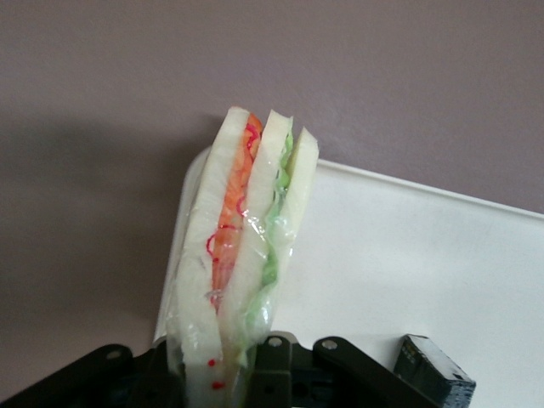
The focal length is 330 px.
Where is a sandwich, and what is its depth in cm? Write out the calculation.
Position in the image: (252, 195)
Endpoints: (182, 244), (284, 274)
Size in pixels = √((284 − 182)² + (274 − 244)²) = 106 px
Physical size ≈ 3.8 cm
Depth = focal length × physical size / size in pixels = 330 × 3.8 / 106 = 11.8 cm
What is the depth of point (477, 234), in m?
0.259
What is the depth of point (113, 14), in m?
0.196
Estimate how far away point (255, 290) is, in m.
0.111
